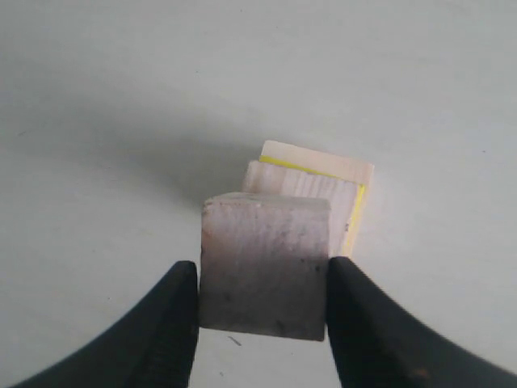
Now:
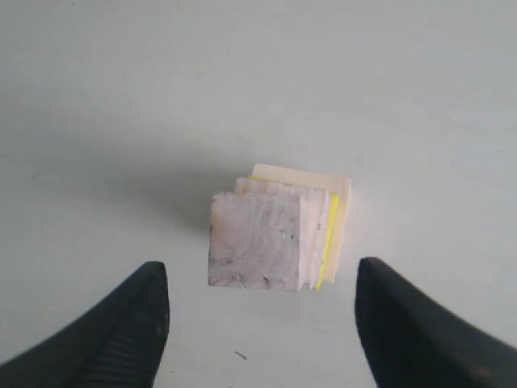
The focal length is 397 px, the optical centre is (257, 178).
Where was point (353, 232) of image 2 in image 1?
[368, 221]
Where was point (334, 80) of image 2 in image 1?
[362, 51]
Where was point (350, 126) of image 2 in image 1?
[376, 104]
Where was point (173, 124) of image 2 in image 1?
[179, 88]
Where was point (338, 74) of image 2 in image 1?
[367, 44]
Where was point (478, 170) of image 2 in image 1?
[515, 165]
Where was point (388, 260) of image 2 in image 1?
[404, 255]
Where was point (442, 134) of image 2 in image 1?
[478, 121]
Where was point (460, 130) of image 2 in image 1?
[499, 118]
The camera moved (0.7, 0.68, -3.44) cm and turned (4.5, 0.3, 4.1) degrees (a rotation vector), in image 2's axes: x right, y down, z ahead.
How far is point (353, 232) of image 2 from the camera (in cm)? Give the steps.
Match in image 1: (368, 221)
Lens distortion: small
Corrected for the turn = (368, 221) rotated by (-4.5, -0.3, -4.1) degrees = (371, 245)
Disparity in x = 371 - 353 = 18 px
Pixels from centre = 371 - 257 = 114 px
Depth = (focal length · move right - pixels from centre · move ahead) / disparity = (397 · 0.7 - 114 · (-3.44)) / 18 = (277.9 - (-392.16)) / 18 = 670.06 / 18 = 37.2 cm
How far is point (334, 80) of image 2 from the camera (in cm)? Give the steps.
Match in image 1: (362, 51)
Lens distortion: small
Corrected for the turn = (362, 51) rotated by (-4.5, -0.3, -4.1) degrees = (349, 78)
Disparity in x = 349 - 334 = 15 px
Pixels from centre = 349 - 257 = 92 px
Depth = (focal length · move right - pixels from centre · move ahead) / disparity = (397 · 0.7 - 92 · (-3.44)) / 15 = (277.9 - (-316.48)) / 15 = 594.38 / 15 = 39.6 cm
